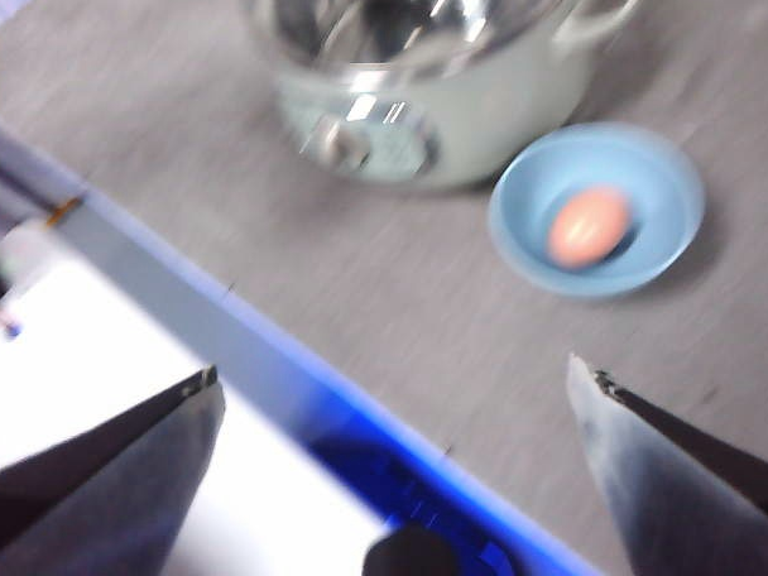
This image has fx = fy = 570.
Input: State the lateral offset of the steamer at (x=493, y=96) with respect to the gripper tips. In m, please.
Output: 0.058 metres right
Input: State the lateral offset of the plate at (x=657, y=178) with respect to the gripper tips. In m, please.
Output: 0.166 metres right
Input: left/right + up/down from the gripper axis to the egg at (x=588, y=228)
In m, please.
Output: 0.120 metres right, 0.034 metres down
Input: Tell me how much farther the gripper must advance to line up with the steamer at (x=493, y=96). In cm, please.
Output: 25.0 centimetres
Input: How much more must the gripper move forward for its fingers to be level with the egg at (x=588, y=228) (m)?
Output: 0.234 metres
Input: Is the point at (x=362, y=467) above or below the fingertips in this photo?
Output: below
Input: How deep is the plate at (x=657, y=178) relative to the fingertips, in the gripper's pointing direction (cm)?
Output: 25.0 centimetres
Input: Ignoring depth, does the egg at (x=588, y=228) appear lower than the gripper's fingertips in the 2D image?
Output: no
